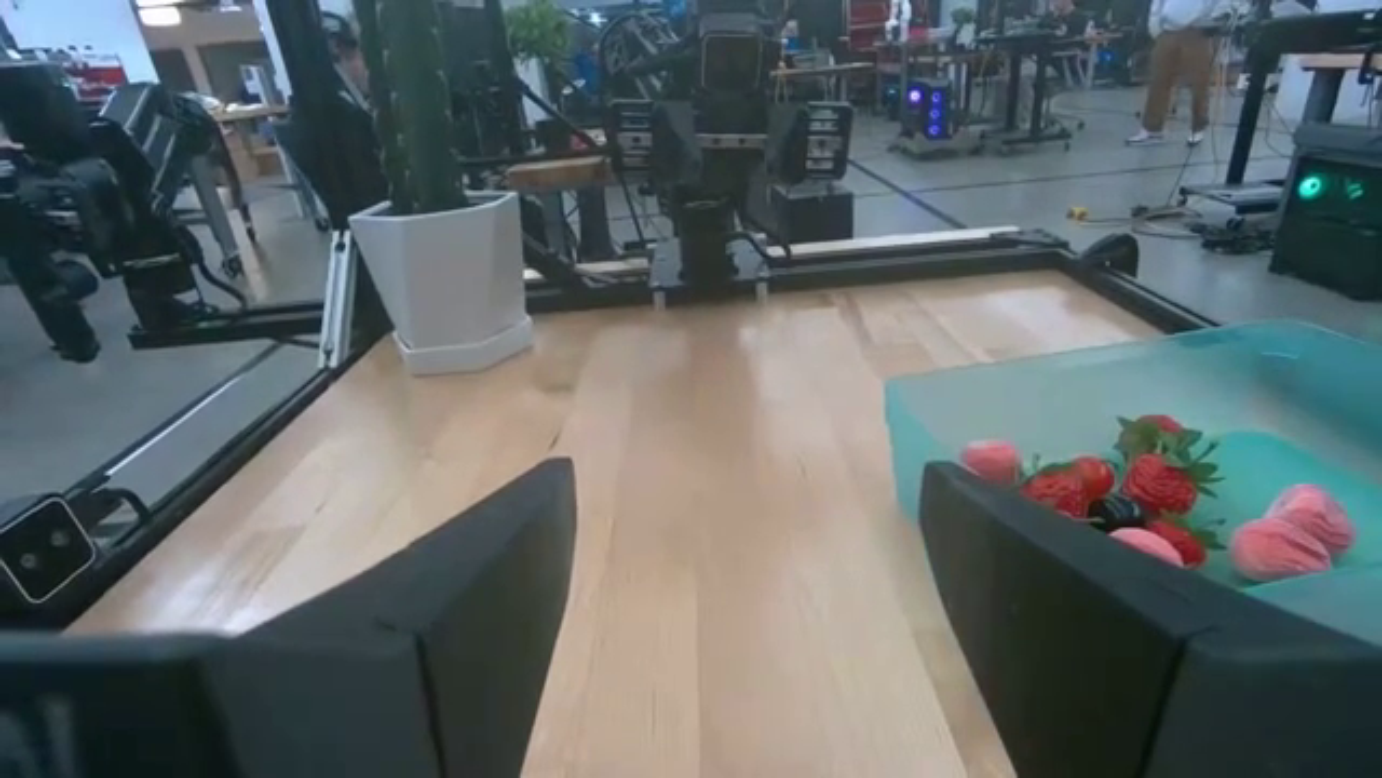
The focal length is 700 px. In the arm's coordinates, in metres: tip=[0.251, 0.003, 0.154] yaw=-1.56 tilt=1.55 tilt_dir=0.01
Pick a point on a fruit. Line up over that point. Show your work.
Fruit: at (1158, 485)
Where the gripper would land: below the image
Gap right in the image ≈ 0.179 m
Gap up in the image ≈ 0.165 m
Image right, in the arm's axes = (cos(yaw), sin(yaw)) = (cos(-1.56), sin(-1.56)) = (0.011, -1.000)
Image up, in the arm's axes = (-sin(yaw), cos(yaw)) = (1.000, 0.011)
Move = gap right * image right + gap up * image up = 0.179 * (0.011, -1.000) + 0.165 * (1.000, 0.011) = (0.167, -0.177) m
New position = tip + move = (0.251, 0.003) + (0.167, -0.177) = (0.418, -0.174) m
Length of the move = sqrt(0.167^2 + (-0.177)^2) = 0.243 m
Lined up already (within 0.02 m)? 0.243 >= 0.02, so no
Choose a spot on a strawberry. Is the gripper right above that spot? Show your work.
Strawberry: at (1173, 532)
Where the gripper would land: below the image
Gap right in the image ≈ 0.179 m
Gap up in the image ≈ 0.151 m
Image right, in the arm's axes = (cos(yaw), sin(yaw)) = (cos(-1.56), sin(-1.56)) = (0.011, -1.000)
Image up, in the arm's axes = (-sin(yaw), cos(yaw)) = (1.000, 0.011)
Move = gap right * image right + gap up * image up = 0.179 * (0.011, -1.000) + 0.151 * (1.000, 0.011) = (0.153, -0.177) m
New position = tip + move = (0.251, 0.003) + (0.153, -0.177) = (0.404, -0.174) m
Length of the move = sqrt(0.153^2 + (-0.177)^2) = 0.234 m
Lined up (within 0.02 m)? 0.234 >= 0.02, so no
